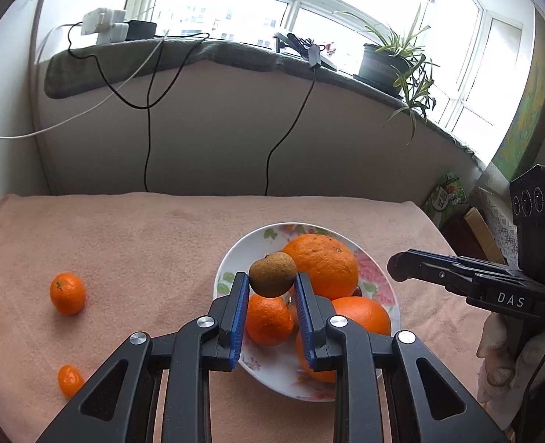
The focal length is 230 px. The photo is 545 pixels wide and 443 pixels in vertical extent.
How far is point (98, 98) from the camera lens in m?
0.245

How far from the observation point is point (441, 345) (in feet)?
0.632

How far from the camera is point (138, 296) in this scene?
0.168 meters

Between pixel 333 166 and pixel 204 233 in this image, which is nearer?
pixel 204 233

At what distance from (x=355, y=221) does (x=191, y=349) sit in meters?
0.315

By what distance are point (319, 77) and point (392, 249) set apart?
31.8cm

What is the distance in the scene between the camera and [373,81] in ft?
1.419

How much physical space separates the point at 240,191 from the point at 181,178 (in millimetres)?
125

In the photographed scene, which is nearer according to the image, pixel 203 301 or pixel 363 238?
pixel 203 301

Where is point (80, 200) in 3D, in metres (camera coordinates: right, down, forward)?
(-0.252, -0.028, 0.216)

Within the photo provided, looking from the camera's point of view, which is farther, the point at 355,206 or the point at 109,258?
the point at 355,206

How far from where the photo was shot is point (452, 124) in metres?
1.374

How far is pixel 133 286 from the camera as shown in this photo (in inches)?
6.82

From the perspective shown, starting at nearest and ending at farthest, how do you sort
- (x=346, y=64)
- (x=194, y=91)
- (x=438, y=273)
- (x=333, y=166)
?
(x=438, y=273)
(x=194, y=91)
(x=333, y=166)
(x=346, y=64)

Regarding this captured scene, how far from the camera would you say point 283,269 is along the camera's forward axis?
0.385 ft

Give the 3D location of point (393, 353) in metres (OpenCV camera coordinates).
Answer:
(0.043, 0.047, 0.061)

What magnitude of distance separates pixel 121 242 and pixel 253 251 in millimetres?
142

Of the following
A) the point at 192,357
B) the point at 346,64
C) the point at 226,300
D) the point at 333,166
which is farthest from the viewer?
the point at 346,64

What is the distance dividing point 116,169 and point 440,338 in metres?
0.581

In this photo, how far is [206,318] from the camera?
0.266 ft

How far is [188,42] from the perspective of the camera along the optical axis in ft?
0.809

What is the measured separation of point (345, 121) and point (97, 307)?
0.498 metres

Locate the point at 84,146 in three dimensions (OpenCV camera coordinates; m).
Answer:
(-0.342, -0.136, 0.289)
